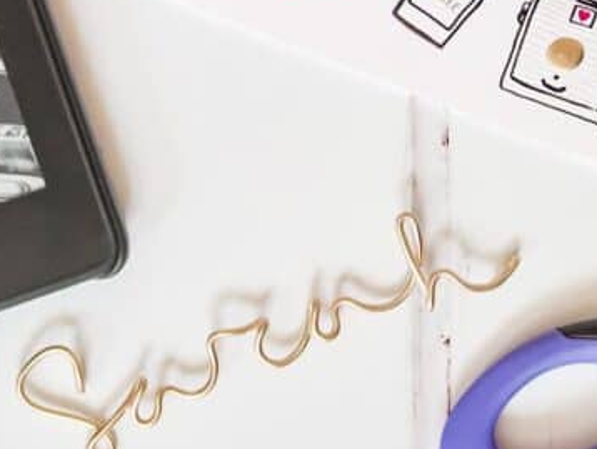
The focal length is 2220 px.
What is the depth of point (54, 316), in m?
0.524
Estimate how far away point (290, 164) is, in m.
0.520
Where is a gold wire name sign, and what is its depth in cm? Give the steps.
Location: (262, 334)
Opposite edges: (47, 414), (517, 259)
Size in pixels = √((517 − 47)² + (414 − 259)²) = 495 px
Actual size ≈ 11.6 cm
Distance from the camera = focal length × actual size / size in pixels = 2220 × 11.6 / 495 = 52.0 cm
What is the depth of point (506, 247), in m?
0.519
